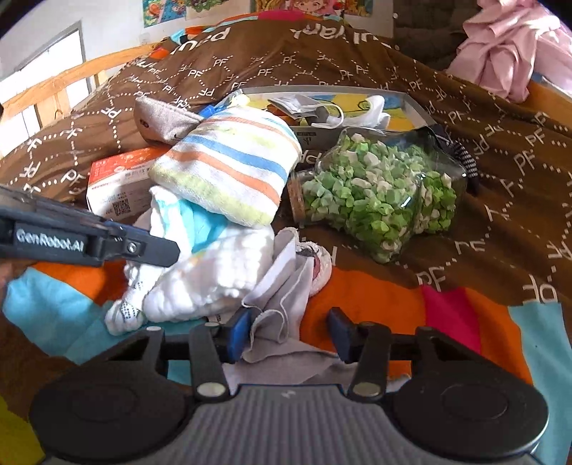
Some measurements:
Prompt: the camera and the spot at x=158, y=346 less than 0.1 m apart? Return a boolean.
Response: true

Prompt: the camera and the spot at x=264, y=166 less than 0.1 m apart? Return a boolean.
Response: false

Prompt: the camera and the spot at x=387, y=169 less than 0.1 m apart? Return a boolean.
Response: false

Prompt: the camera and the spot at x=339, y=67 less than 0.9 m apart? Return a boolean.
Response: true

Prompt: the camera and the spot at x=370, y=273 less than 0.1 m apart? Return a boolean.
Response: false

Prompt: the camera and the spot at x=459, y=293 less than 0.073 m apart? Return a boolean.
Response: false

